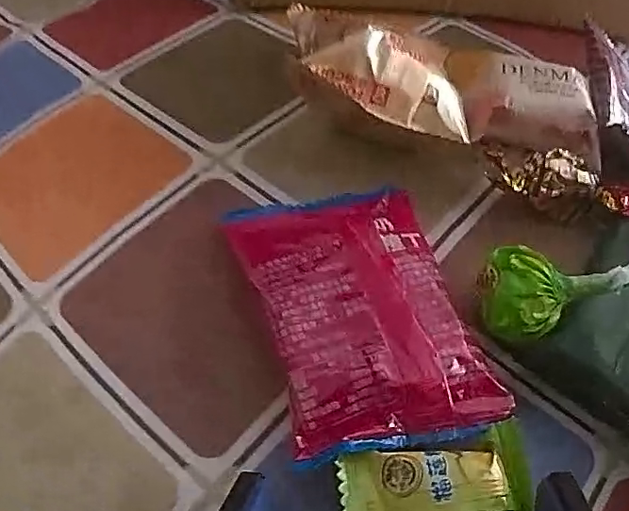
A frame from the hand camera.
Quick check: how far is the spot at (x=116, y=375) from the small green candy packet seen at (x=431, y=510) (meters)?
Approx. 0.085 m.
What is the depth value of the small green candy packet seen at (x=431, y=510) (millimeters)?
Approx. 110 mm.
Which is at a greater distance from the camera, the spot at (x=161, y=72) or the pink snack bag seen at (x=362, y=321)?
The spot at (x=161, y=72).
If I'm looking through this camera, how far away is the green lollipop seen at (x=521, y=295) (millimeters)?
Approx. 136 mm.
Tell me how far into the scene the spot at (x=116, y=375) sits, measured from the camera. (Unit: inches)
Approx. 5.6 in.
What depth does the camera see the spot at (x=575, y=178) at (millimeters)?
Approx. 167 mm.
